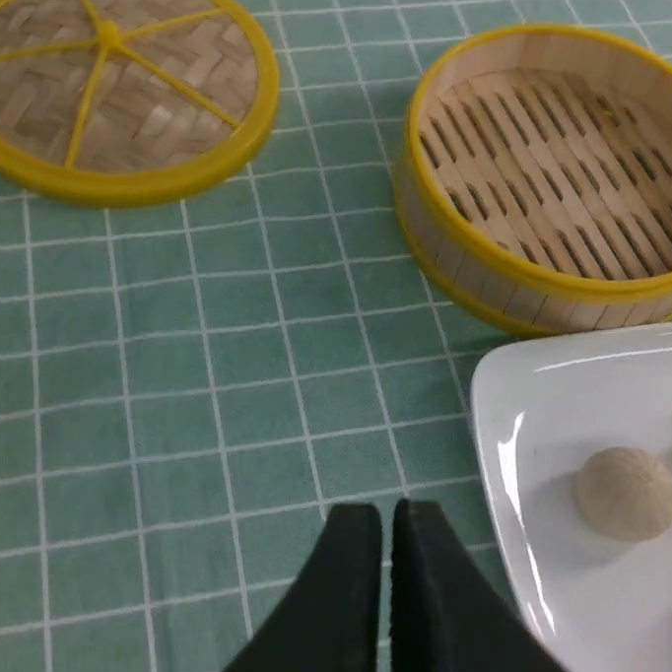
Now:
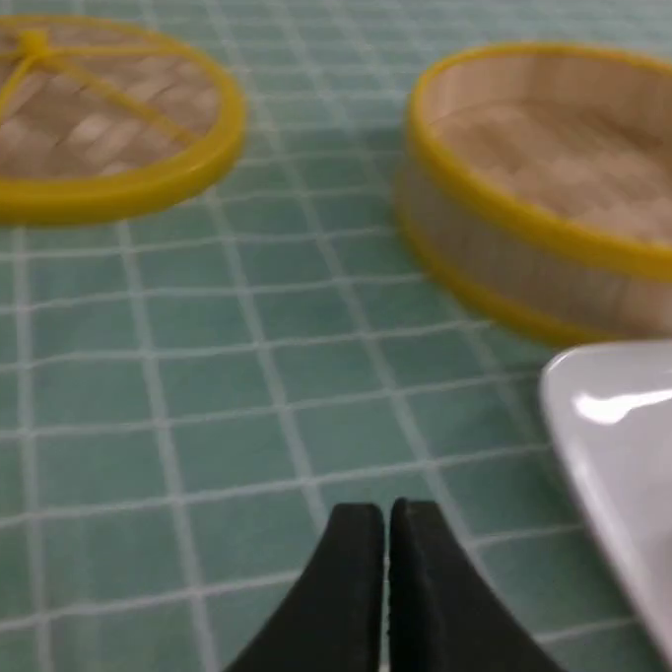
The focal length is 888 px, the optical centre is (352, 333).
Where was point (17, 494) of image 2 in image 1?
[123, 445]
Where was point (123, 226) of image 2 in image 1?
[183, 205]
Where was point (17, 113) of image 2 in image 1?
[101, 105]
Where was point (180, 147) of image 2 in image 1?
[225, 132]
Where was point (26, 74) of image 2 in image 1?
[105, 65]
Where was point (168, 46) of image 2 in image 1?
[215, 8]
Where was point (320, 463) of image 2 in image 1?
[319, 424]
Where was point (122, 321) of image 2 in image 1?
[187, 302]
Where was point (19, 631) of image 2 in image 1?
[127, 538]
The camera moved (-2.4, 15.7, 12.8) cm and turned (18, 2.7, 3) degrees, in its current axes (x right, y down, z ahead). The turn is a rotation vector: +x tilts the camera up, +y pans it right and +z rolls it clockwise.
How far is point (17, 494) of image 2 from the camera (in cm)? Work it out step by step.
In image 1: (123, 445)
Lens distortion: small
Corrected for the turn = (123, 445) rotated by (-18, -2.7, -3) degrees = (67, 770)
Parallax in y = 770 - 494 = 276 px
Pixels from centre = 770 - 333 = 437 px
Depth = (focal length * move down - pixels from centre * move ahead) / parallax = (888 * 15.7 - 437 * 12.8) / 276 = (13941.6 - 5593.6) / 276 = 8348 / 276 = 30.2 cm
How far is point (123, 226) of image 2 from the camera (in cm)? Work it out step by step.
In image 1: (183, 205)
Lens distortion: small
Corrected for the turn = (183, 205) rotated by (-18, -2.7, -3) degrees = (139, 497)
Parallax in y = 497 - 226 = 271 px
Pixels from centre = 497 - 333 = 164 px
Depth = (focal length * move down - pixels from centre * move ahead) / parallax = (888 * 15.7 - 164 * 12.8) / 271 = (13941.6 - 2099.2) / 271 = 11842.4 / 271 = 43.7 cm
